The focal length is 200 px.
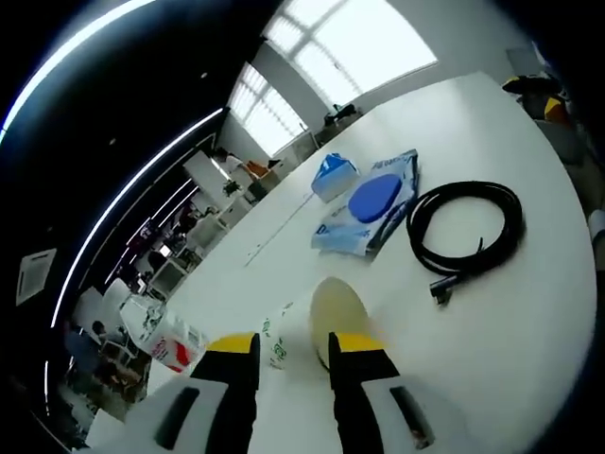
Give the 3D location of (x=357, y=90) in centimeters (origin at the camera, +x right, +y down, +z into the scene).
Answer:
(75.0, -188.0, 190.5)

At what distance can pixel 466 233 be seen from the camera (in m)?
0.142

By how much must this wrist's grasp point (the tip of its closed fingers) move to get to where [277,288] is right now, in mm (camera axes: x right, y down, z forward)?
(-30, 24, 178)

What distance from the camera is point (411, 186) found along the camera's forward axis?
243 mm

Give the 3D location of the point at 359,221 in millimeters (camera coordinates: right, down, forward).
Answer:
(88, -26, 275)

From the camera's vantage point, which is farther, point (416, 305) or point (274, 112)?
point (274, 112)

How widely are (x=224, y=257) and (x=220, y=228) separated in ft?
6.933

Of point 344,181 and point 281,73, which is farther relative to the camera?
point 281,73

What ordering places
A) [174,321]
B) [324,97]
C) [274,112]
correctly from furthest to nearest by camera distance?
1. [274,112]
2. [324,97]
3. [174,321]

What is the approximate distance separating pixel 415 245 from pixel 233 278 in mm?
410

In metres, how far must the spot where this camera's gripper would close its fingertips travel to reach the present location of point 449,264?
0.129

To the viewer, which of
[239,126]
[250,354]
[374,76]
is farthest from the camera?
[239,126]

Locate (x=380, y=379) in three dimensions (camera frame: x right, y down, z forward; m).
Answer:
(0.033, 0.057, 0.061)

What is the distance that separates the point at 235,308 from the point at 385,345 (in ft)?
0.923

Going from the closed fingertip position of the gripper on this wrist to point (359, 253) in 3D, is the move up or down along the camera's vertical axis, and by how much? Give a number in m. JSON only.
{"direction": "up", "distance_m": 0.034}

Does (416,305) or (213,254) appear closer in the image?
(416,305)

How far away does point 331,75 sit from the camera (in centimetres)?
192.0

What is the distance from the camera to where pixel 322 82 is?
2103 millimetres

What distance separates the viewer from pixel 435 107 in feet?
1.568

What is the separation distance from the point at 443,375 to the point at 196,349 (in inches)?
8.79

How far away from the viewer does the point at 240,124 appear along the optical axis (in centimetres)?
393.9

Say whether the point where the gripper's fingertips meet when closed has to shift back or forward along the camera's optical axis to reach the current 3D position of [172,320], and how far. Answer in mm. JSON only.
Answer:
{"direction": "forward", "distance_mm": 41}

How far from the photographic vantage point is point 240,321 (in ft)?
0.974

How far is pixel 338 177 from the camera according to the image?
0.400 metres

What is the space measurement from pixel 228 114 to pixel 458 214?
515.5 cm

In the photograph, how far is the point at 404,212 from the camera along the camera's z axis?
0.740ft

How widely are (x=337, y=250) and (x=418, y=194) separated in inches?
5.60
